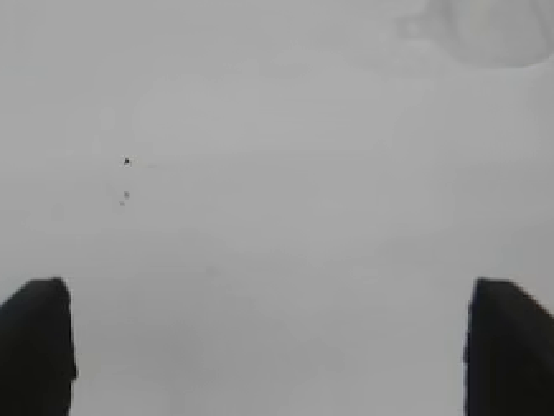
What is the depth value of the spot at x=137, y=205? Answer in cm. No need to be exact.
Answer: 39
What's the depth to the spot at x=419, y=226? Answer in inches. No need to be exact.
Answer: 15
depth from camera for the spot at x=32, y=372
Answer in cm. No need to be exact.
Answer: 11
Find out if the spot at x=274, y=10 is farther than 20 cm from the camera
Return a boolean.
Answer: True
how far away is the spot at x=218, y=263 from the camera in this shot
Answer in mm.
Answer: 378
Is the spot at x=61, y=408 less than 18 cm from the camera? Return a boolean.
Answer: True
